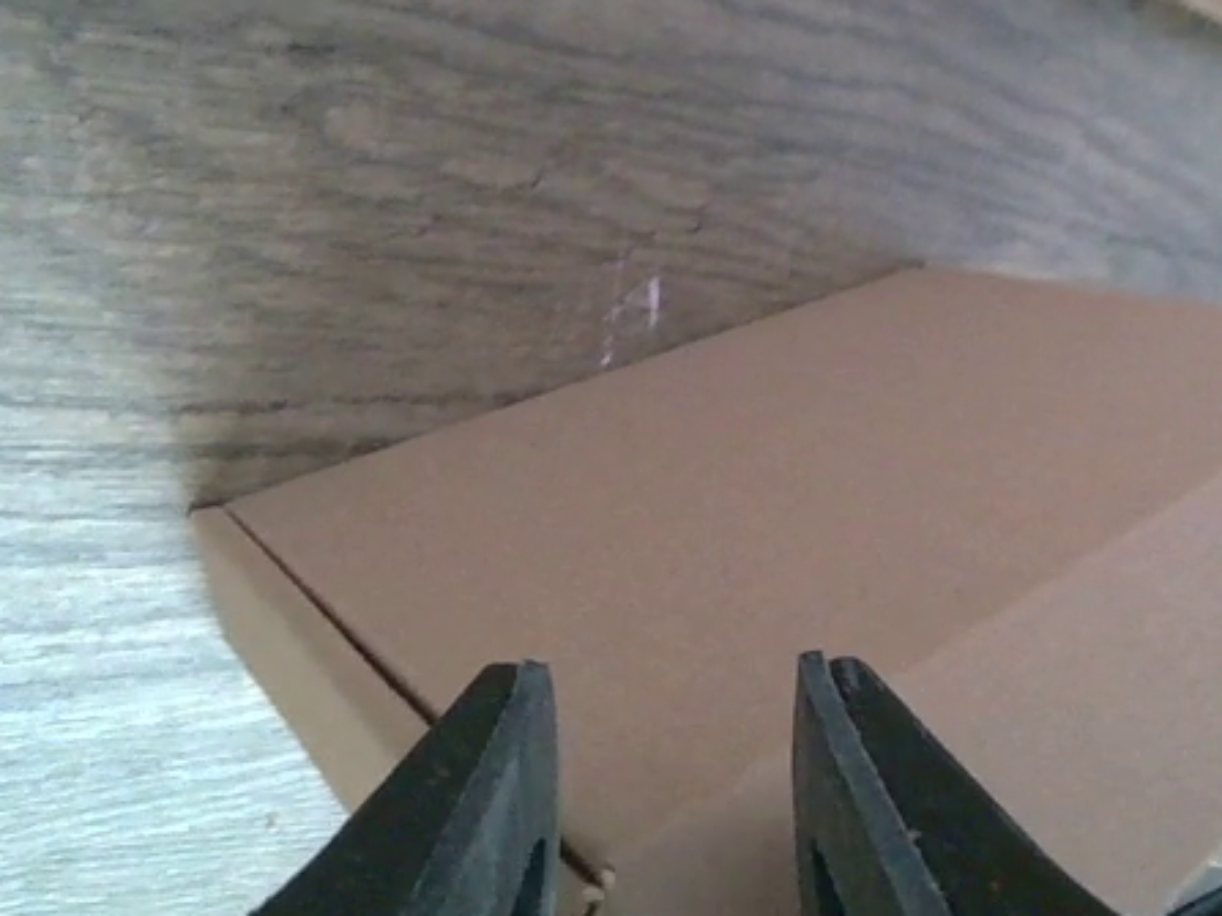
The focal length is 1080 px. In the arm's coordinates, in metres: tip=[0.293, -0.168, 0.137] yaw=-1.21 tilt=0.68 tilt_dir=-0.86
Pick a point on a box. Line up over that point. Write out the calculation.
Box: pixel (1141, 542)
Where the gripper would land: (247, 401)
Error right in the image: about 0.082 m
Error up in the image: about -0.006 m
Image right, in the arm's axes = (cos(yaw), sin(yaw)) = (cos(-1.21), sin(-1.21)) = (0.353, -0.936)
Image up, in the arm's axes = (-sin(yaw), cos(yaw)) = (0.936, 0.353)
Move = error right * image right + error up * image up = 0.082 * (0.353, -0.936) + (-0.006) * (0.936, 0.353) = (0.023, -0.079) m
Target = tip + move = (0.293, -0.168) + (0.023, -0.079) = (0.316, -0.247) m
Distance to move = sqrt(0.023^2 + (-0.079)^2) = 0.082 m
Lined up already (within 0.02 m)? 0.082 >= 0.02, so no
